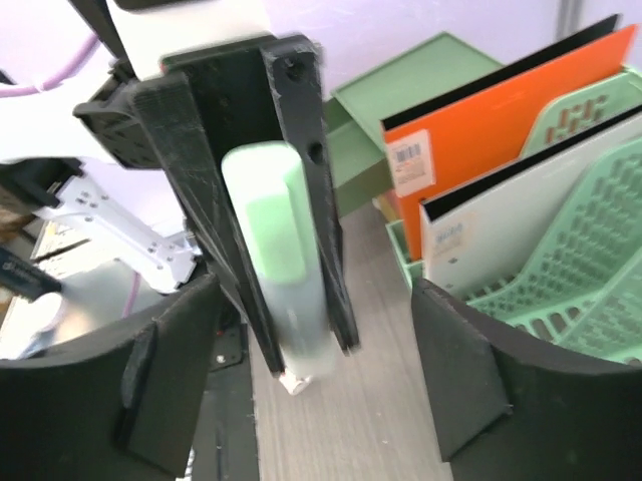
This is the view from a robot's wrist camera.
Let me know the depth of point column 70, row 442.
roughly 6.2 cm
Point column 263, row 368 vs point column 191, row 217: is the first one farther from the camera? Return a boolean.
true
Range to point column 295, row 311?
roughly 14.7 cm
